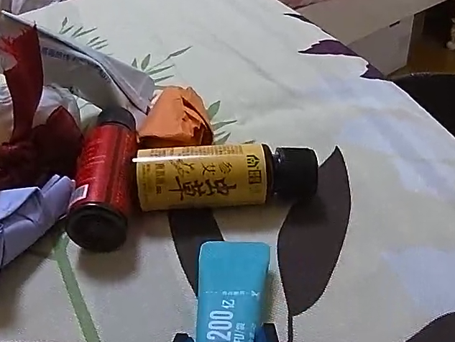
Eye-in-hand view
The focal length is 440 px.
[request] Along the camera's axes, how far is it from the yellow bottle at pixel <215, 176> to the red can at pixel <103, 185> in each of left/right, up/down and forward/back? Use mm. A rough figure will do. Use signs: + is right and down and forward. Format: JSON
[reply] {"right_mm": -40, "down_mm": 4, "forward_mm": -7}
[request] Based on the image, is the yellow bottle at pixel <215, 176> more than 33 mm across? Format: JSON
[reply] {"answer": false}
